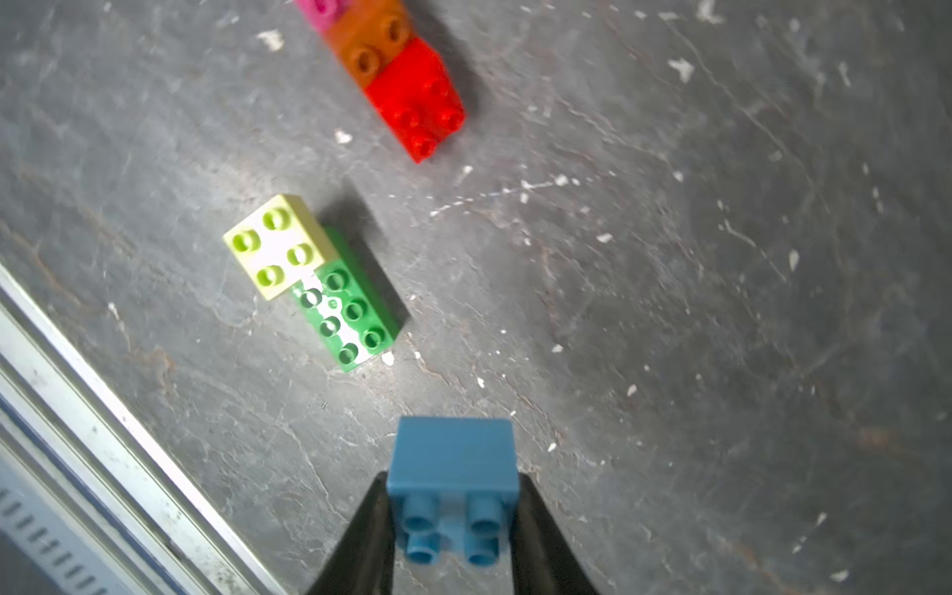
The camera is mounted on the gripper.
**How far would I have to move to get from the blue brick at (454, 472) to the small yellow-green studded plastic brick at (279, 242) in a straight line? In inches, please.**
Around 4.5 in.

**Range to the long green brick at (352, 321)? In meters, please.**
Close to 0.166 m.

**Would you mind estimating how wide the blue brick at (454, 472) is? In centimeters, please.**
The blue brick at (454, 472): about 3.1 cm.

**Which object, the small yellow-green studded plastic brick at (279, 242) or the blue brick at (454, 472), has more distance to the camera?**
the small yellow-green studded plastic brick

